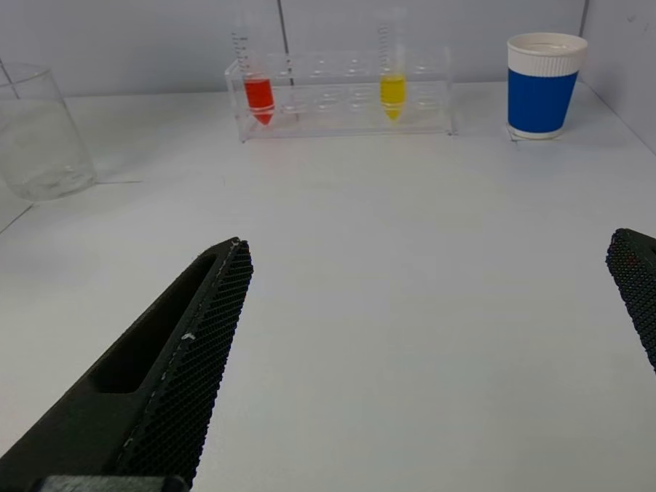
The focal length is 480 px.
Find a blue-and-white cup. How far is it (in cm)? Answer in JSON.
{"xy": [546, 53], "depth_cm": 44.3}
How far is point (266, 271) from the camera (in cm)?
34.6
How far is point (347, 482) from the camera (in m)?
0.220
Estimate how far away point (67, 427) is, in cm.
7.0
